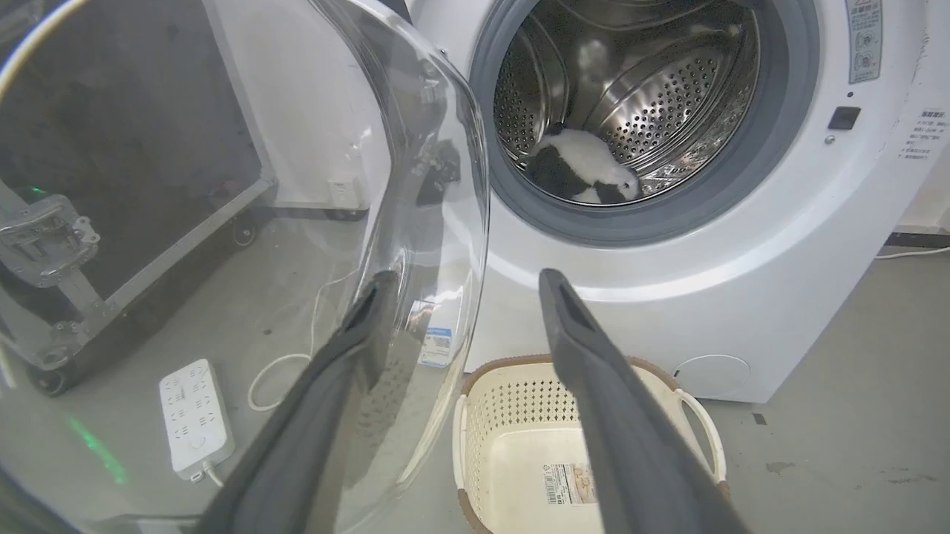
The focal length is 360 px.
0.05 meters: is the white power strip @ column 193, row 414 wider than that?
Answer: Yes.
From this vantage point, how far off is the white power strip @ column 193, row 414, in m?
Answer: 0.642 meters.
